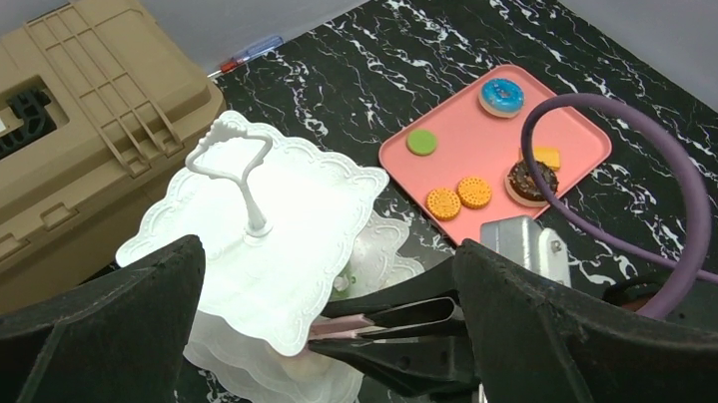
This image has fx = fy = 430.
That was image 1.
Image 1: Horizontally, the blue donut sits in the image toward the right.
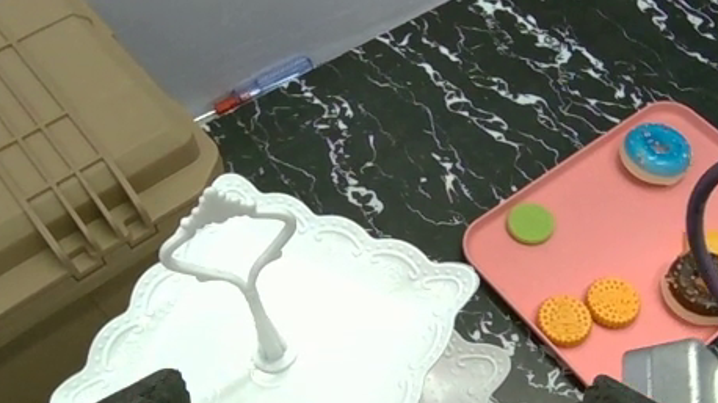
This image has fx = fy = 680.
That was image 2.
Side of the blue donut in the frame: right.
